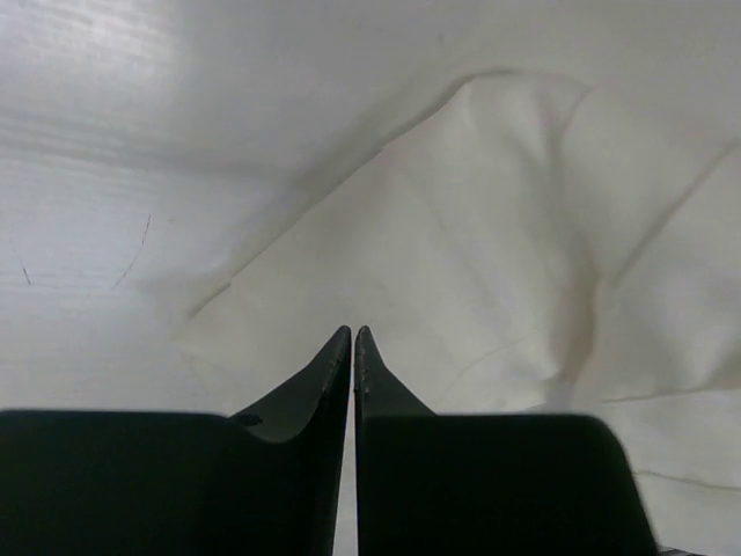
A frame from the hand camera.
Compared with the fingertips, the fabric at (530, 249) sits off to the side by 0.089 m right.
The along-axis distance from the fingertips to the fabric works out to 0.082 m.
